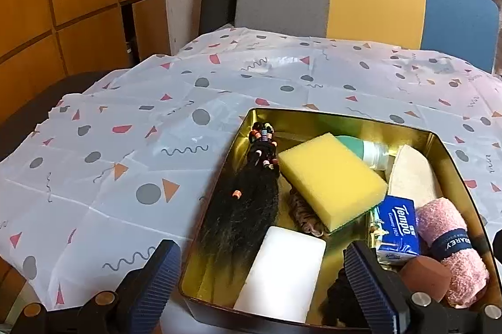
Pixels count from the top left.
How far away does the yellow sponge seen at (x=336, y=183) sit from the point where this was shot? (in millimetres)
255mm
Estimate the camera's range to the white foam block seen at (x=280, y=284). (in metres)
0.214m
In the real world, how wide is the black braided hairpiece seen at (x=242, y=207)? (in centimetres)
6.5cm
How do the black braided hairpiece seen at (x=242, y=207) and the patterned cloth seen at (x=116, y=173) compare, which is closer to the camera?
the black braided hairpiece
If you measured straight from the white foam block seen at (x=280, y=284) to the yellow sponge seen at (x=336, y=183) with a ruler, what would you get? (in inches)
4.2in
